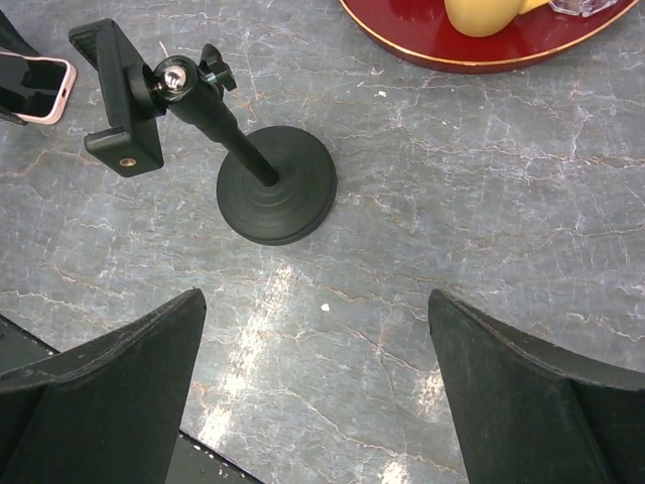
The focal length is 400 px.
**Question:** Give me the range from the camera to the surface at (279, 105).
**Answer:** Somewhere near 15.2 in.

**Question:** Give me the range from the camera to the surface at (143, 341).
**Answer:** Somewhere near 3.8 in.

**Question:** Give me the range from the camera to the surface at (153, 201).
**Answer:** Somewhere near 15.4 in.

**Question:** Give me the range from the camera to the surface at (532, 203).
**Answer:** Somewhere near 12.6 in.

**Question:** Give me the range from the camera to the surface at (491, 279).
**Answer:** Somewhere near 12.4 in.

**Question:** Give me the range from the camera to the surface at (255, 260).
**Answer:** Somewhere near 14.1 in.

